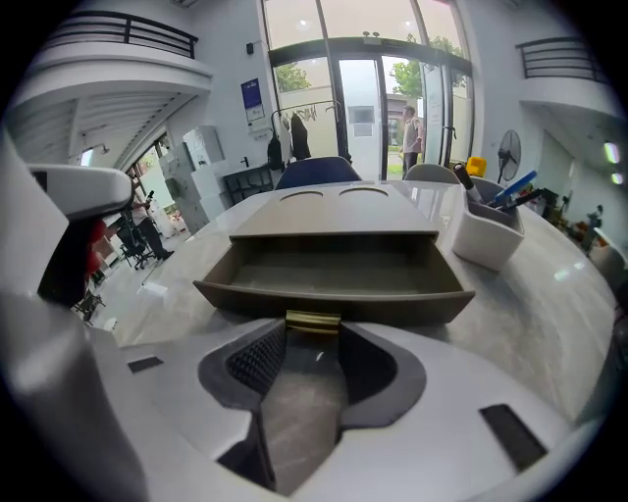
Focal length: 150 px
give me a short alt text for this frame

Gripper at a drawer box on a table

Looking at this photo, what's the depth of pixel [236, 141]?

1.97 m

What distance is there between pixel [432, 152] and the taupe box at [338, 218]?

2.84 m

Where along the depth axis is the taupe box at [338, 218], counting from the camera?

0.15 m

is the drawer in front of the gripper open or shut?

Open

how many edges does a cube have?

12

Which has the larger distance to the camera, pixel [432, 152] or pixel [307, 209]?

pixel [432, 152]

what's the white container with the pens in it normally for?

Holding pens and stationery

